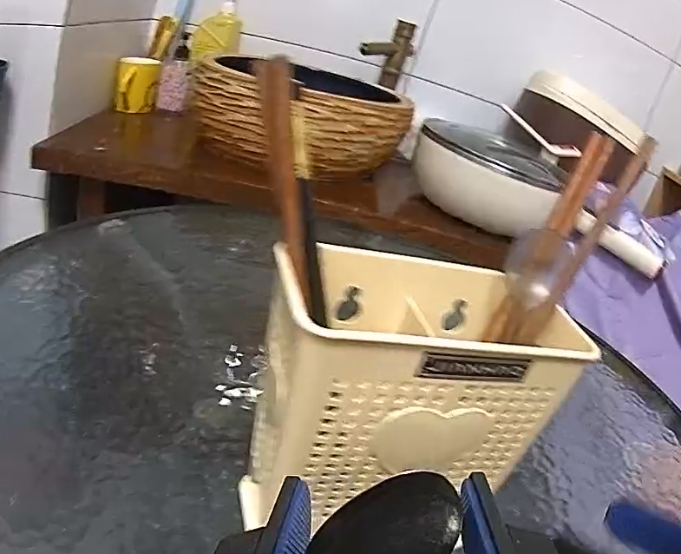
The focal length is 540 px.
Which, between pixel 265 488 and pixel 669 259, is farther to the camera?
pixel 669 259

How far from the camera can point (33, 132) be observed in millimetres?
775

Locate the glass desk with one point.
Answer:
[42,445]

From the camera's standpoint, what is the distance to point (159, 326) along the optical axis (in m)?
0.420

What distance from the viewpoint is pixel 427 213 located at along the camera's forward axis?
0.854 m

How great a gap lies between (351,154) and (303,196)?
62.1cm

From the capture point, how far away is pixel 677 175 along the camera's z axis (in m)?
1.149

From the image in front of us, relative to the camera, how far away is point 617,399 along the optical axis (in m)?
0.506

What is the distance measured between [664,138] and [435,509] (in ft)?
4.562

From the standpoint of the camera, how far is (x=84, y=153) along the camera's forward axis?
0.737 m

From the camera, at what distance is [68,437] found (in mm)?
294

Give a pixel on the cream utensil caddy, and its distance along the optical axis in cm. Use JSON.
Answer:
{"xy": [415, 392], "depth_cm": 20.8}

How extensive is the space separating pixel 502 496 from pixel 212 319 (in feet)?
0.907

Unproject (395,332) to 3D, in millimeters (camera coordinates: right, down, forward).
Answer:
(28, 28, 272)

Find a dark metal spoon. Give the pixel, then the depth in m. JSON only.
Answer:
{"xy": [385, 540], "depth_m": 0.109}

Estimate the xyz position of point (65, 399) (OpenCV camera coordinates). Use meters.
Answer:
(-0.189, 0.077, 0.321)

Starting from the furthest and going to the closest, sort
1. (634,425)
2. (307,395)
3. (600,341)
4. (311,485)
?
(600,341), (634,425), (311,485), (307,395)

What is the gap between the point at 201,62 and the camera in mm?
805

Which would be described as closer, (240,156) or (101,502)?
(101,502)

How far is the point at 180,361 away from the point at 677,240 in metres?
0.999
